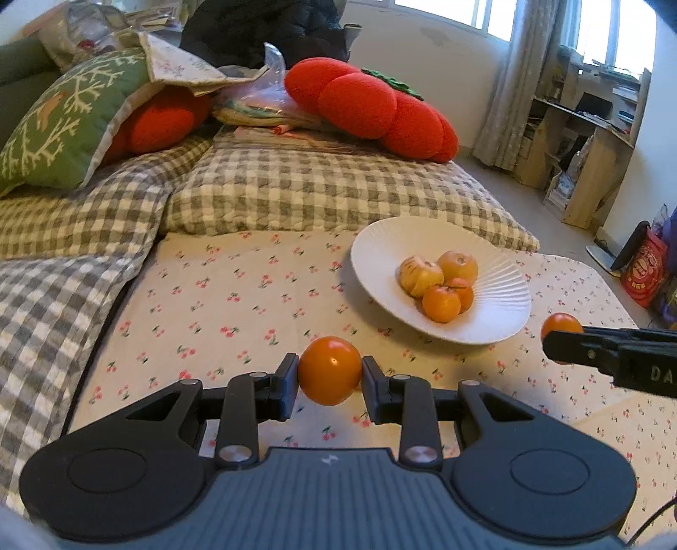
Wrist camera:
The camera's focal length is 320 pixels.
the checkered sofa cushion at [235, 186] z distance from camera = 38.8cm
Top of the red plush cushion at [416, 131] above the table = 16.6cm
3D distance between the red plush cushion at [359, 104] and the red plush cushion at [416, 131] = 10.8cm
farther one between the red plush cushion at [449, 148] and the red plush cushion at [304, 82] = the red plush cushion at [449, 148]
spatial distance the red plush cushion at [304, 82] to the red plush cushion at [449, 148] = 29.9cm
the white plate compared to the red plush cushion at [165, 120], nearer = the white plate
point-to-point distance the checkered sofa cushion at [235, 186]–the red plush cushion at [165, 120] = 24.1cm
